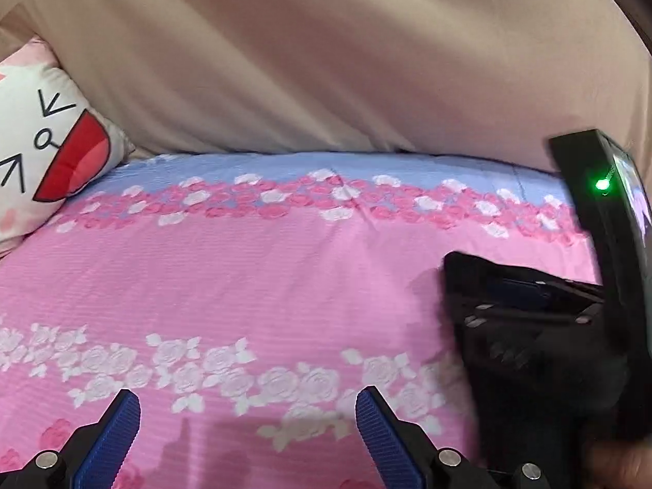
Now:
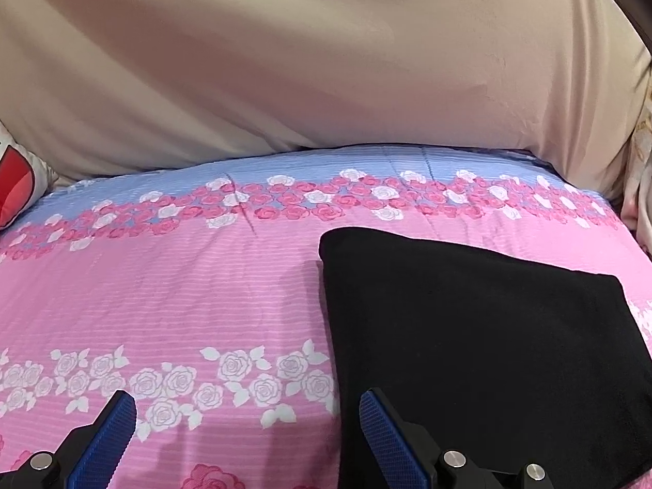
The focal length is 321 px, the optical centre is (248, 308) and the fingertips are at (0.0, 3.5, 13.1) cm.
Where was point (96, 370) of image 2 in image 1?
[212, 363]
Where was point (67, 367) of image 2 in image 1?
[171, 357]
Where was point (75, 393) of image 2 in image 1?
[185, 389]
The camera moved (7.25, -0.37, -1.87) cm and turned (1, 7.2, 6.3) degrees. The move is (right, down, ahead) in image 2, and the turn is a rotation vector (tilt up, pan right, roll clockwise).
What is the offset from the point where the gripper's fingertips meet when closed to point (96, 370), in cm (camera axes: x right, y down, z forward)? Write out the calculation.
In image 1: (212, 363)
Lens distortion: too large to triangulate
Estimated depth ≈ 22.6 cm
Right of the camera ≈ -11.8 cm
Down from the camera ≈ 4.8 cm
From the fingertips = (right, down, depth) - fingertips = (-11.8, 4.8, 22.6) - (0.0, 3.5, 13.1) = (-11.8, 1.3, 9.5) cm
Between the fingers? no
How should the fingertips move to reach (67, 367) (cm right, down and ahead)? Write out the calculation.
In image 1: (171, 357)
Lens distortion: too large to triangulate
Estimated depth ≈ 23.2 cm
Right of the camera ≈ -15.1 cm
Down from the camera ≈ 4.9 cm
From the fingertips = (right, down, depth) - fingertips = (-15.1, 4.9, 23.2) - (0.0, 3.5, 13.1) = (-15.1, 1.4, 10.1) cm
Between the fingers? no
